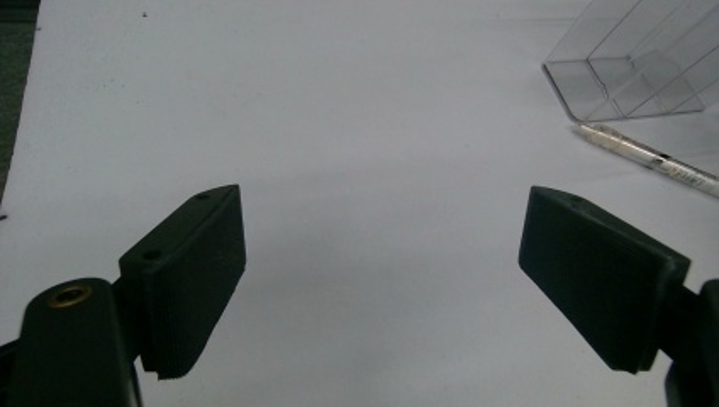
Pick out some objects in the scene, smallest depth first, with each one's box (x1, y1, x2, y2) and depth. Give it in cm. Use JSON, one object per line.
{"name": "clear pen", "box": [578, 124, 719, 197], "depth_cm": 25.6}
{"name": "clear plastic container", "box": [544, 0, 719, 122], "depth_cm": 29.0}

